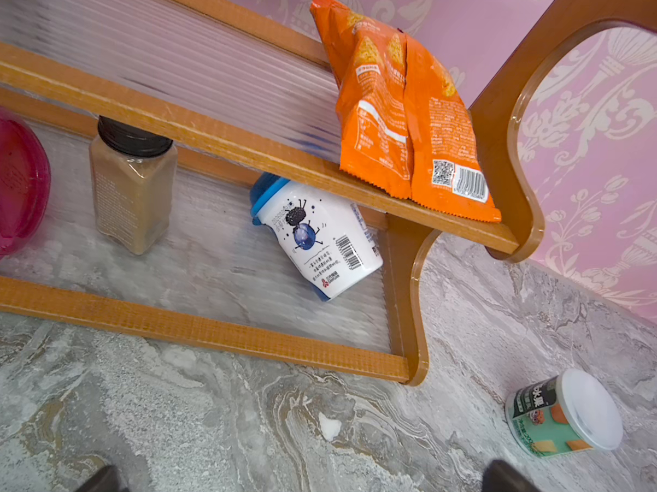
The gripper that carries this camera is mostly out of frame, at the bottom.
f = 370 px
The orange snack packet at 362,43 — how far ahead of the fingertips along the approach axis? Report lengths in cm. Just the number.
=> 18.9
What's the horizontal offset of the orange snack packet at 362,43 from the tool tip in this view? Report lengths in cm. Just the number. Count right as positive.
=> 3.4
In this wrist-cam shot, should you move up or down to point straight at the orange snack packet at 362,43?
=> up
